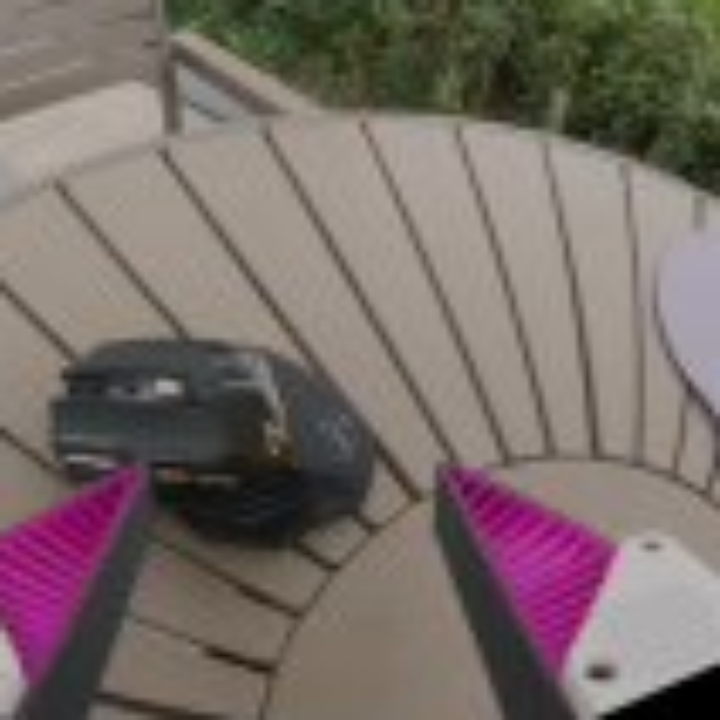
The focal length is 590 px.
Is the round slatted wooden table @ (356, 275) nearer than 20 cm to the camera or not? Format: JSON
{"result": false}
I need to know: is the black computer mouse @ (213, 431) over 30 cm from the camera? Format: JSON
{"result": false}
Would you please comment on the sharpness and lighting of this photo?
The photo is rather blurry and low in detail, with soft, even daylight.
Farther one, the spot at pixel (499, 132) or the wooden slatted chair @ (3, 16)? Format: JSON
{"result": "wooden slatted chair @ (3, 16)"}
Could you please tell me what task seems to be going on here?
The gripper appears to be approaching a black computer mouse, perhaps to pick it up.
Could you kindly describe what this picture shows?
The picture shows a gripper with magenta ribbed fingers over a round slatted table holding a black computer mouse, with part of a pale purple object at the right, and a chair and green foliage behind.
